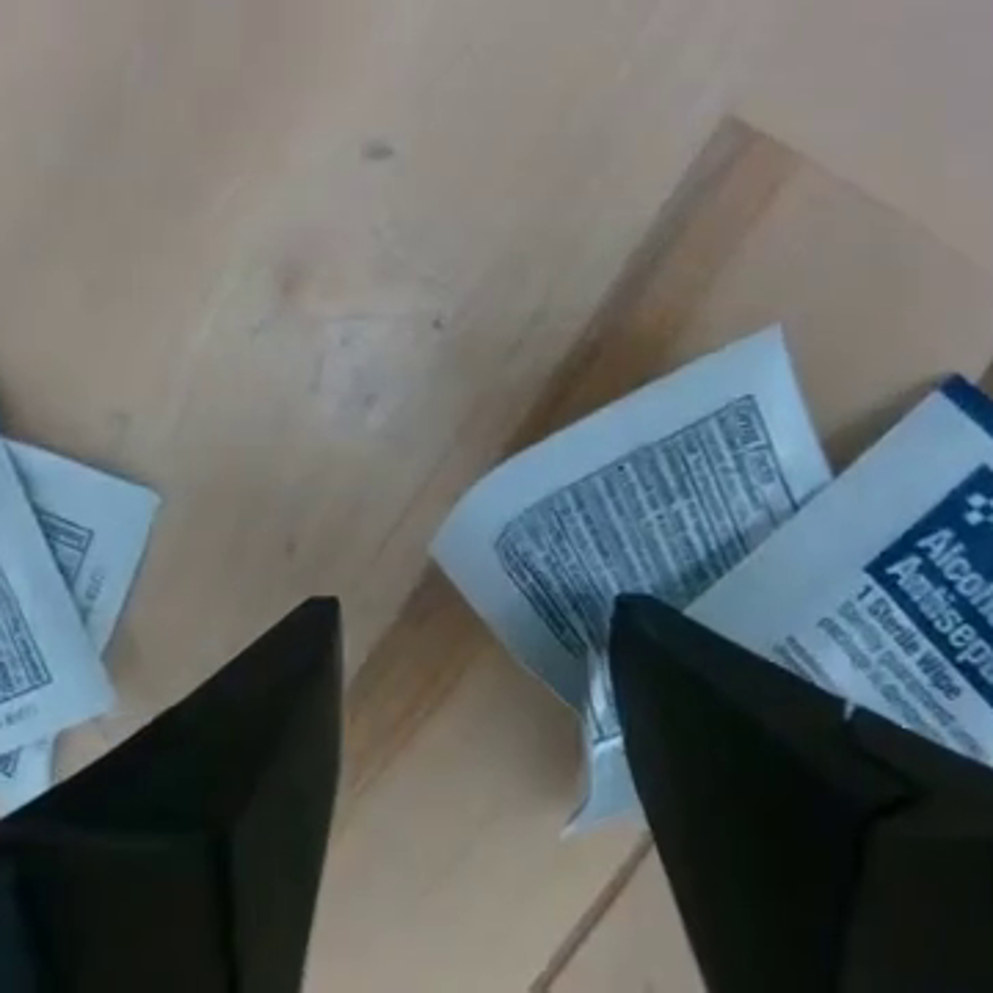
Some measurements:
[request] What two moves in the plane perpendicular to the gripper's axis would put the TCP in line with the wipe packet at column 958, row 594?
[reply] 55 mm right / 7 mm up
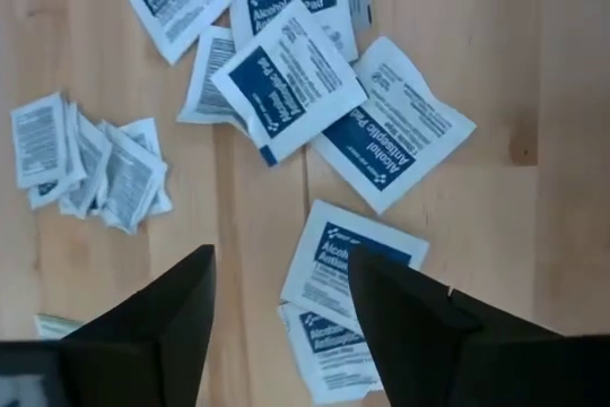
[request] What two moves in the plane perpendicular to the gripper's axis would put the TCP in line with the alcohol pad packet at column 399, row 133?
[reply] 47 mm right / 30 mm up
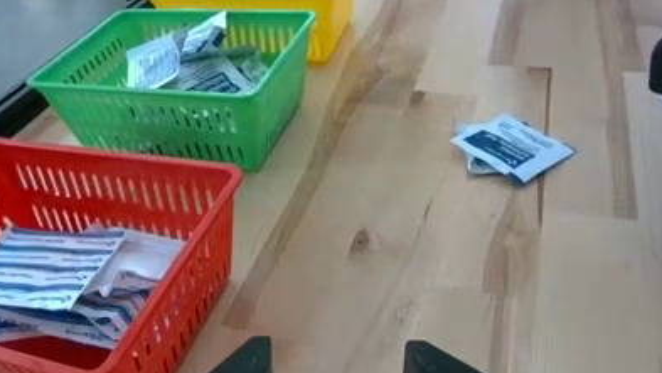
[request] What two moves in the plane perpendicular to the gripper's axis would put the TCP in line with the green basket at column 223, row 127?
[reply] 50 mm left / 24 mm up
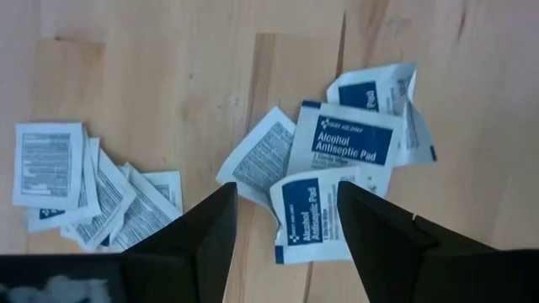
[request] What two moves in the plane perpendicular to the gripper's axis would put the TCP in line with the wipe packet at column 347, row 135?
[reply] 29 mm right / 14 mm up
